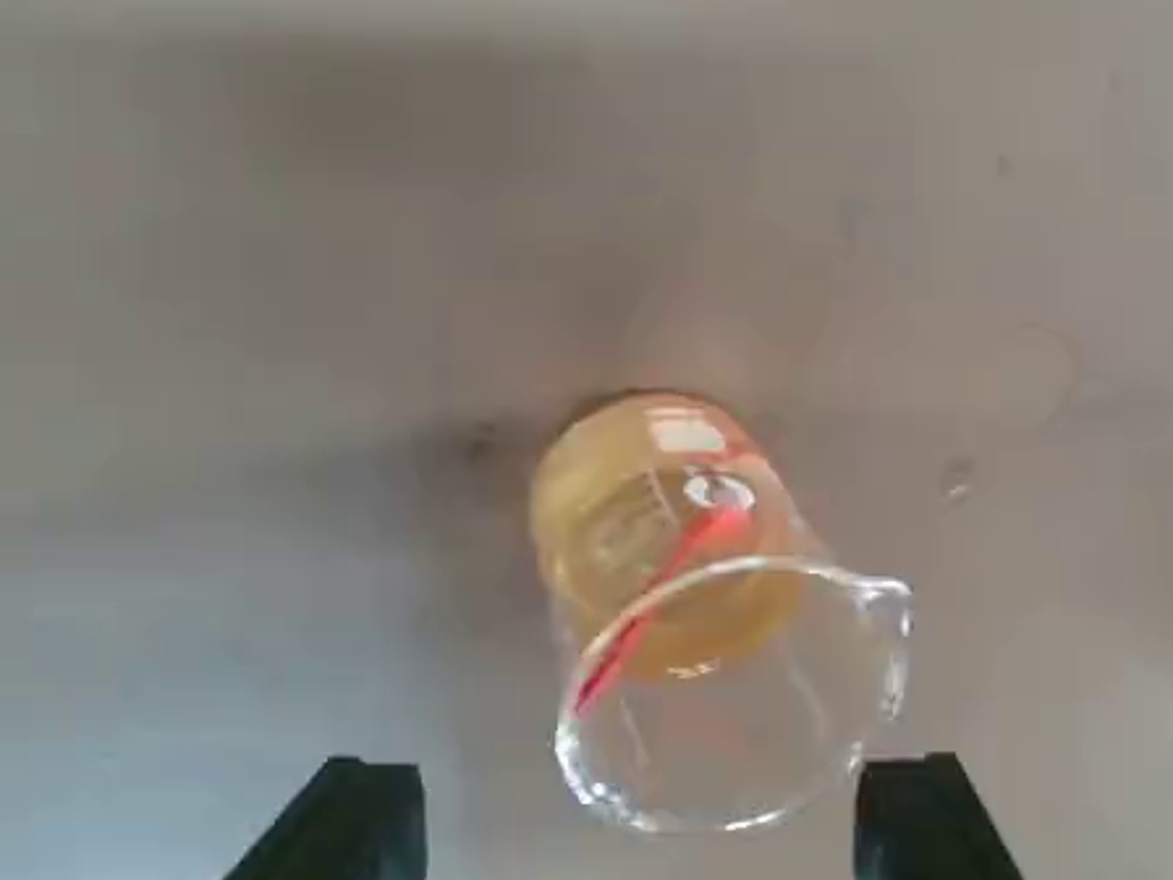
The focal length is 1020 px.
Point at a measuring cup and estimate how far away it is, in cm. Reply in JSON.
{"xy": [737, 669], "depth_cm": 26.9}
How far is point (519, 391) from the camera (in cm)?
27.5
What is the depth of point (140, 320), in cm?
24.3
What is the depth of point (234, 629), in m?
0.288
